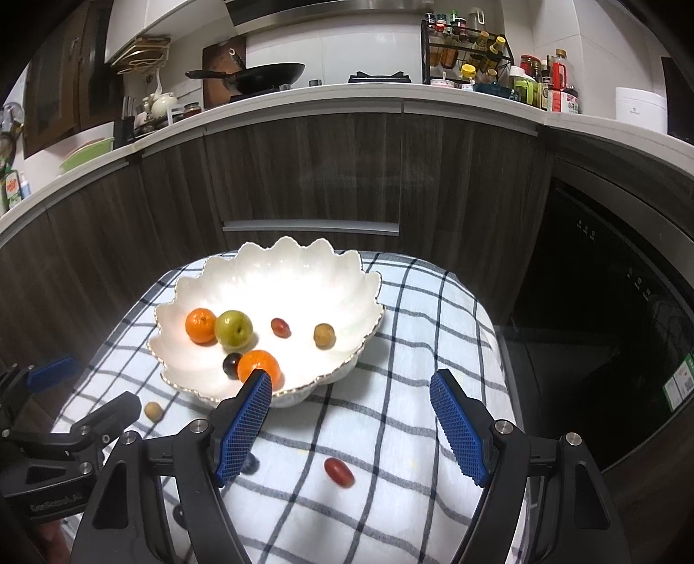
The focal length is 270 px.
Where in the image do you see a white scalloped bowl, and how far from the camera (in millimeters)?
[278,278], 400 millimeters

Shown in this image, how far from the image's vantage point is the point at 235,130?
1.985 feet

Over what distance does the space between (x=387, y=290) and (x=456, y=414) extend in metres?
0.319

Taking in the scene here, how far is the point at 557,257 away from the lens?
1.626 ft

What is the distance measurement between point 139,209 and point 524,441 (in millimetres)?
1198

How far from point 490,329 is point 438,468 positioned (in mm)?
214

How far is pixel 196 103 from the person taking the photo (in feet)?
3.059

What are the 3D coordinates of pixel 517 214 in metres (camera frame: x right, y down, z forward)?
(0.459, -0.236, 0.611)

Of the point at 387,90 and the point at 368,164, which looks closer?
the point at 387,90

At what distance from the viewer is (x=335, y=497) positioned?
17.7 centimetres

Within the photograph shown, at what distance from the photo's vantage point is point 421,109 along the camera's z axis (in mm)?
506

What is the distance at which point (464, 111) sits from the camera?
483 mm

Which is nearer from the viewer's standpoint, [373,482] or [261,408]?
[261,408]

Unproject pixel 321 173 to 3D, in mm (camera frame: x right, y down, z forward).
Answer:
(-82, -340, 663)

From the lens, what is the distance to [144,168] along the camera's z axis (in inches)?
27.54

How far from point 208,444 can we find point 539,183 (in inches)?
31.46

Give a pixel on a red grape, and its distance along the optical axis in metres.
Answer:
(339, 472), 0.186 metres

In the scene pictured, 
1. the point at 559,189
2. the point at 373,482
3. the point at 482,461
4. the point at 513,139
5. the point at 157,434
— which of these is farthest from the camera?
the point at 513,139

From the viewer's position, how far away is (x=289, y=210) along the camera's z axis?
751 mm
